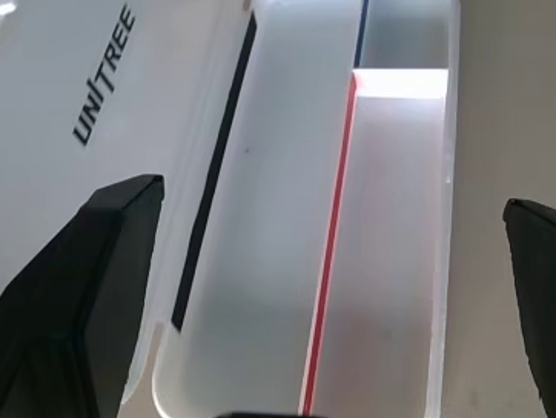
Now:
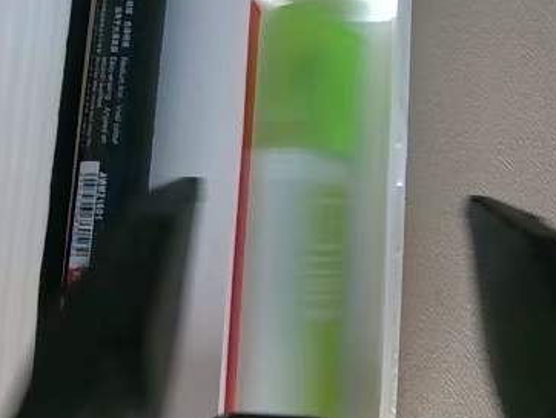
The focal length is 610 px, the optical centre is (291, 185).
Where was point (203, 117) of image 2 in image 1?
[312, 150]
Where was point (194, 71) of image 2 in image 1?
[308, 122]
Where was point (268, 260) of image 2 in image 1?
[352, 239]
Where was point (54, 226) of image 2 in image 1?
[204, 203]
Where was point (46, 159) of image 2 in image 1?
[206, 161]
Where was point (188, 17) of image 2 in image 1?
[307, 91]
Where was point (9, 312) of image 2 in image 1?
[166, 253]
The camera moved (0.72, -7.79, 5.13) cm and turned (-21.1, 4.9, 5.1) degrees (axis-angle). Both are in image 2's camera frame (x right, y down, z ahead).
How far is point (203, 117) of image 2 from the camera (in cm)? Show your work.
Match in image 1: (312, 150)
Lens distortion: small
With the camera's turn undone = (312, 150) rotated by (21.1, -4.9, -5.1) degrees = (244, -91)
Disparity in y = -91 - 117 = -208 px
Pixels from centre = -91 - 185 = -276 px
Depth = (focal length * move down - pixels from centre * move ahead) / disparity = (610 * (-7.79) - (-276) * 5.13) / (-208) = (-4751.9 - (-1415.88)) / (-208) = -3336.02 / (-208) = 16.0 cm
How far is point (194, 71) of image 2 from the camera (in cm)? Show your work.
Match in image 1: (308, 122)
Lens distortion: small
With the camera's turn undone = (308, 122) rotated by (21.1, -4.9, -5.1) degrees = (237, -125)
Disparity in y = -125 - 71 = -196 px
Pixels from centre = -125 - 185 = -310 px
Depth = (focal length * move down - pixels from centre * move ahead) / disparity = (610 * (-7.79) - (-310) * 5.13) / (-196) = (-4751.9 - (-1590.3)) / (-196) = -3161.6 / (-196) = 16.1 cm
